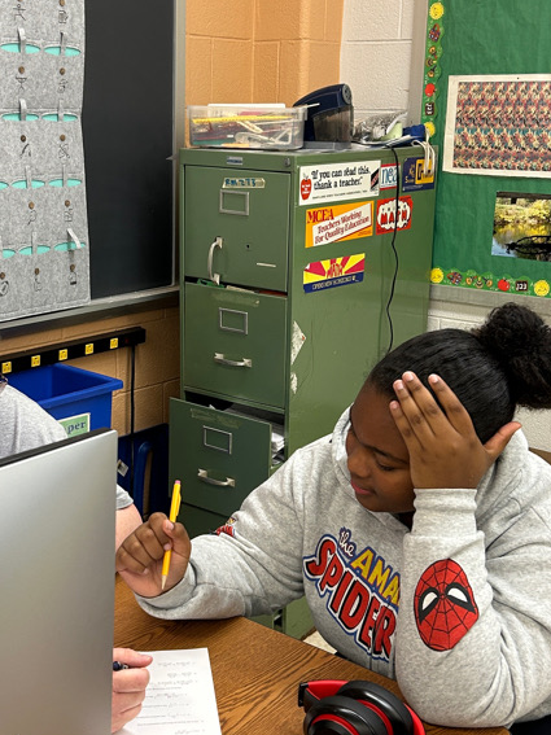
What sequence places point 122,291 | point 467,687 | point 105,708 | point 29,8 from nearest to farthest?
1. point 105,708
2. point 467,687
3. point 29,8
4. point 122,291

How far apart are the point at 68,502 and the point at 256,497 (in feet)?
2.44

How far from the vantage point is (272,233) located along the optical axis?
2729mm

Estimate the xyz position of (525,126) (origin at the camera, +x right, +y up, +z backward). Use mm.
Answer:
(756, 731, -3122)

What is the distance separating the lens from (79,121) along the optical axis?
2.77 meters

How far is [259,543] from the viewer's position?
1.52 meters

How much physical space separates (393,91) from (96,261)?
1.20 m

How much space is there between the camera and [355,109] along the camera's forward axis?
350 cm

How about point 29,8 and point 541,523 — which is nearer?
point 541,523

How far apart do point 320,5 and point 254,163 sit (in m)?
0.92

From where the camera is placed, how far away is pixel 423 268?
11.0 feet

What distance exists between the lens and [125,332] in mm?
3067

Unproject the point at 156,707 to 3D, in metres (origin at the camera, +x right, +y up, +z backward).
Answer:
(-0.15, -0.41, -1.22)

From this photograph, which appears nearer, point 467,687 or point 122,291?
point 467,687

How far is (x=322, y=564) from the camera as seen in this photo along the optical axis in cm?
146

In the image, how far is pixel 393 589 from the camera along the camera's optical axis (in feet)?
4.48

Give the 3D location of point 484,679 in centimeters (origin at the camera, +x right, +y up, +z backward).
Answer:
(24, -36, -118)

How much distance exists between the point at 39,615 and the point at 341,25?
9.89ft

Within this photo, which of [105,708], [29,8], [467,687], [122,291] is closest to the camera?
[105,708]

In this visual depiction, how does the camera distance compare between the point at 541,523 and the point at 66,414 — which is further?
the point at 66,414

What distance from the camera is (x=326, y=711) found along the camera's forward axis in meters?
1.13

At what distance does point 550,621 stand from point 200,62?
2410mm

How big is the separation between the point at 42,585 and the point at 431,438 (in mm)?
581
